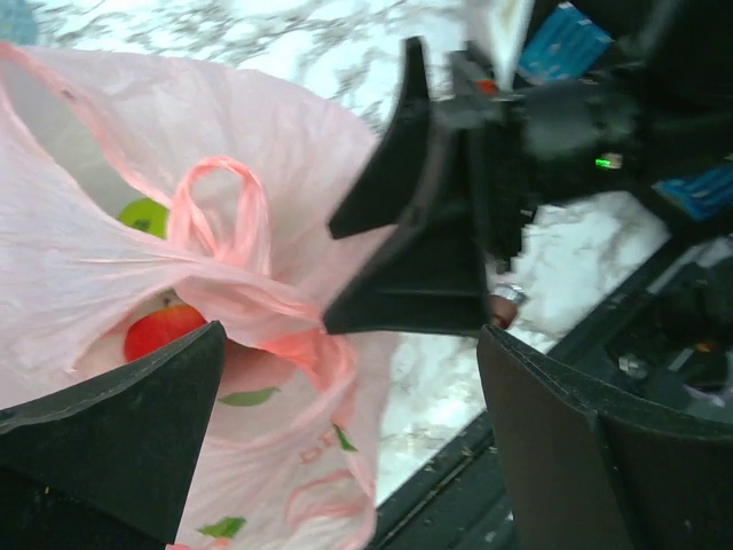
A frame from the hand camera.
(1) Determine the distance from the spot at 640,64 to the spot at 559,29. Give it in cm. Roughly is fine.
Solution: 35
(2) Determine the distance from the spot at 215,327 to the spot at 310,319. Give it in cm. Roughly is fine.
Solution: 10
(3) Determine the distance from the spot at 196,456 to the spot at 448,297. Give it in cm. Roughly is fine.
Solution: 12
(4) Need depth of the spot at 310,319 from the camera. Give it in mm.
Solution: 244
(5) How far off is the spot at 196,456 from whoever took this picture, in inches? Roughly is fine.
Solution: 5
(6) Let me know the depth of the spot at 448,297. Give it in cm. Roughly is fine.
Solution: 20
